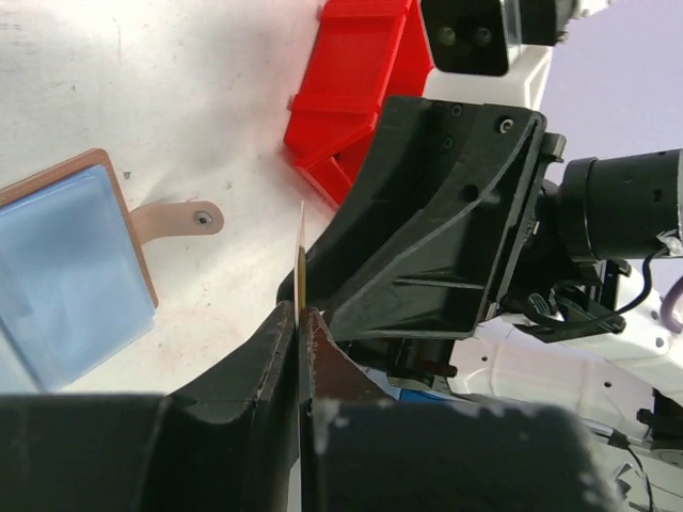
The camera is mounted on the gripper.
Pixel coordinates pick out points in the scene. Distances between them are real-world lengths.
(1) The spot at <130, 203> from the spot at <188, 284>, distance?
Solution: 7.8 centimetres
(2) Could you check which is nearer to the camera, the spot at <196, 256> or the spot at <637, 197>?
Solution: the spot at <637, 197>
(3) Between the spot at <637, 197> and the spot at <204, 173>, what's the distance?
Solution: 25.2 centimetres
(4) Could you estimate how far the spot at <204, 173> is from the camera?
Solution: 30.7 centimetres
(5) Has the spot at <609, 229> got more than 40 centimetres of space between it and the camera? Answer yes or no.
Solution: no
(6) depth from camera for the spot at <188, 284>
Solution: 31.4 centimetres
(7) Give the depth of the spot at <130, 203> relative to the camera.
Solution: 25.5 centimetres
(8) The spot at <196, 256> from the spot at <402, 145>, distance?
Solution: 17.2 centimetres
